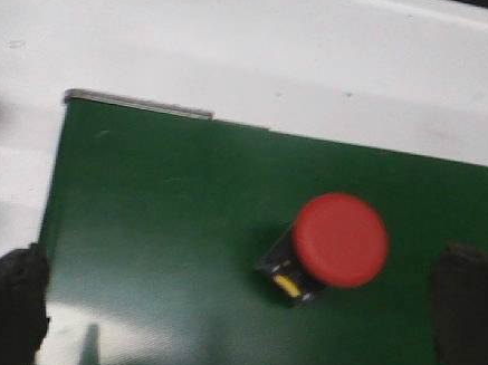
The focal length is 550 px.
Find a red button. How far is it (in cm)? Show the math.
Location: (341, 242)
Edges: (300, 213), (381, 267)
Span in the image = √((381 − 300)² + (267 − 213)²) = 97 px
True span ≈ 3.9 cm
Depth = focal length × true span ÷ span in the image = 550 × 3.9 ÷ 97 = 22.1 cm
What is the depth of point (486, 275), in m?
0.096
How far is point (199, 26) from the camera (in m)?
0.397
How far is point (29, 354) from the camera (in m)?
0.105
